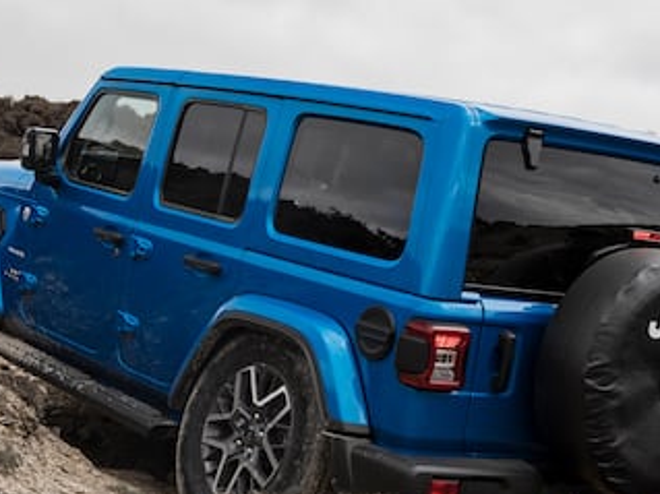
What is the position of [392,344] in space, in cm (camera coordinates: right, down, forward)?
(22, 34, 435)

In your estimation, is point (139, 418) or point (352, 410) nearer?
point (352, 410)

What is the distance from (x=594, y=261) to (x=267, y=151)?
4.81 ft

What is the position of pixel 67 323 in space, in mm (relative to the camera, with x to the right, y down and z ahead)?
(-1394, 407, 6326)

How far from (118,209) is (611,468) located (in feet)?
9.22

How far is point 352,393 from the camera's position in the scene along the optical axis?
442cm

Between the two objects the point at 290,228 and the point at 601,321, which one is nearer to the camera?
the point at 601,321

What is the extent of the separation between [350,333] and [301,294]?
34 cm

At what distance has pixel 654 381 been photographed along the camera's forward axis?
169 inches

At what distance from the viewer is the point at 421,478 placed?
13.8 feet

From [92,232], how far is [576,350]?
2.82m

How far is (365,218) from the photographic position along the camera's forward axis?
4.67 meters

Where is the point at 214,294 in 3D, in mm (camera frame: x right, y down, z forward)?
(-505, 206, 5217)

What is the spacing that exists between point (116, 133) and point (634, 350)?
3091 mm

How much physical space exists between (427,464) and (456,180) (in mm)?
998

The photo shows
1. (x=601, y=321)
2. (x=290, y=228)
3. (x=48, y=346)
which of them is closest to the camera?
(x=601, y=321)

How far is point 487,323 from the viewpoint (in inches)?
171

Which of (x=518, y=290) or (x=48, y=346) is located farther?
(x=48, y=346)

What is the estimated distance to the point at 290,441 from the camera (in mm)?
4615

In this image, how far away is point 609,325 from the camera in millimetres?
4195

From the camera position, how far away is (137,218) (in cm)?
585

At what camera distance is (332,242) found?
478cm

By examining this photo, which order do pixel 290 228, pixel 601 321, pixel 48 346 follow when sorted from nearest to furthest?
1. pixel 601 321
2. pixel 290 228
3. pixel 48 346
